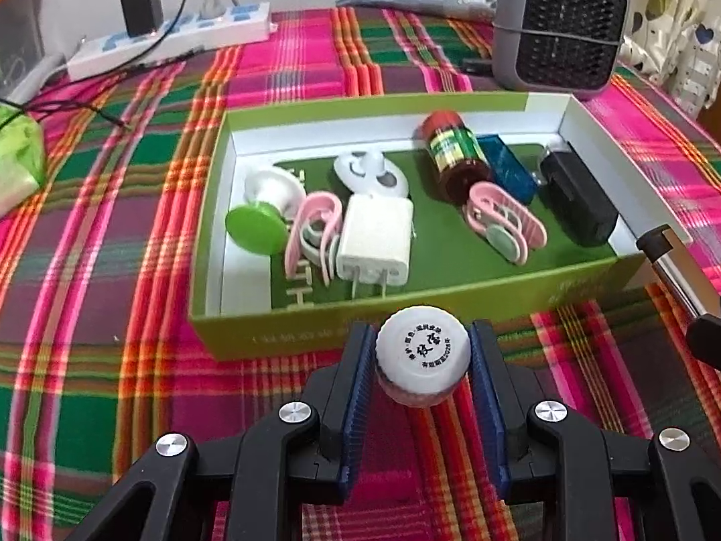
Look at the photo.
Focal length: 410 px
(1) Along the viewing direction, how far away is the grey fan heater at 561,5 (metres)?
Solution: About 0.274m from the camera.
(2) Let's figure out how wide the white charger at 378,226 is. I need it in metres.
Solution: Maybe 0.032m.
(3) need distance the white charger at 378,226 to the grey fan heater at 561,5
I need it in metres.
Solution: ~0.231m
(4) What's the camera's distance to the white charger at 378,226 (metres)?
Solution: Around 0.191m.
